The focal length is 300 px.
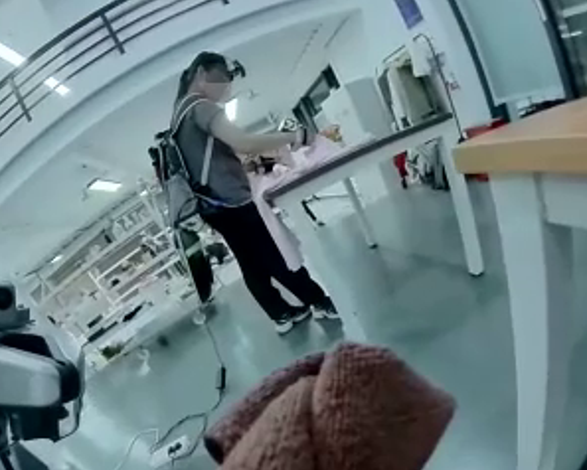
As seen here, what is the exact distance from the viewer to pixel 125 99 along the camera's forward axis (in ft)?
10.013

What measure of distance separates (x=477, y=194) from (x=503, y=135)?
2534mm

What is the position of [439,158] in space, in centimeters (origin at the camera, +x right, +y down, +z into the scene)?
(142.7, -82.3, 291.1)

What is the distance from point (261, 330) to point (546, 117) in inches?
74.97

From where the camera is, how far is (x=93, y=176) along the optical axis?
13.870 feet

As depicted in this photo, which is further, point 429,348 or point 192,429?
point 192,429

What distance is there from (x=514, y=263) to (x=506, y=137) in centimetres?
12.1

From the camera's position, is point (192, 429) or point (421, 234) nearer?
point (192, 429)

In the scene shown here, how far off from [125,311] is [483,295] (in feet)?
12.125

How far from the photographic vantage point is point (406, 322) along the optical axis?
1.219 m

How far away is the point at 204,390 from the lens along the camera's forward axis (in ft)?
5.106

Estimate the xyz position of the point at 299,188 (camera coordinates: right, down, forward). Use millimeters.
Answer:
(19, -153, 1020)

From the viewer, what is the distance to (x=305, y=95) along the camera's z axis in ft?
21.424

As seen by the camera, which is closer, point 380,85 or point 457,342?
point 457,342

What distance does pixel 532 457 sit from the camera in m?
0.283

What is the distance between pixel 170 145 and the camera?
1546mm

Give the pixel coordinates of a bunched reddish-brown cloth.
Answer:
(329,427)

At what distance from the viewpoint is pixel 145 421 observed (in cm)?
153.9
